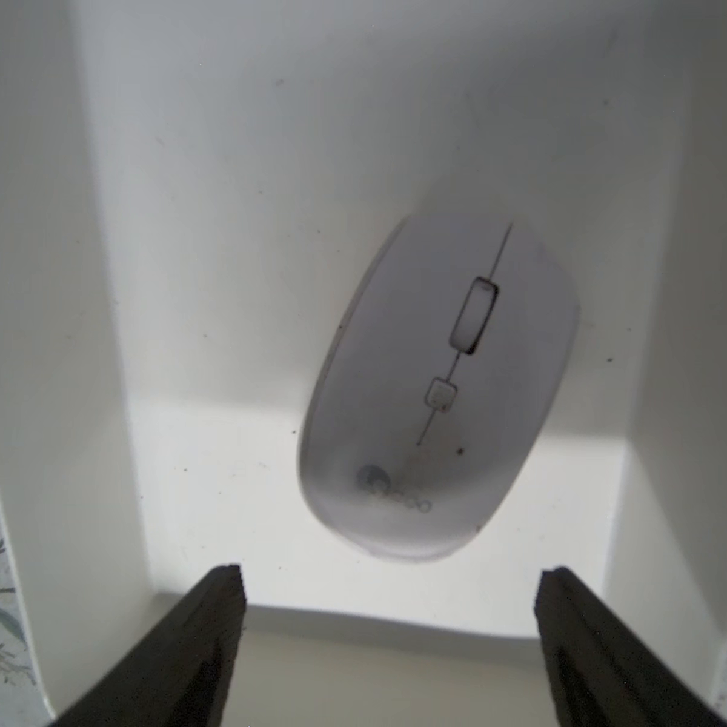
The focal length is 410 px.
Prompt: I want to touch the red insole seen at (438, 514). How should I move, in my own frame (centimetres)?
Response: can't see any red insole

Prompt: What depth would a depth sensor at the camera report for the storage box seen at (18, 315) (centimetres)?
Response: 10.7 centimetres

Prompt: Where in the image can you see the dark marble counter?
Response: not in frame

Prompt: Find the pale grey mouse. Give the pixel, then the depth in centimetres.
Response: (440, 389), 10.0 centimetres

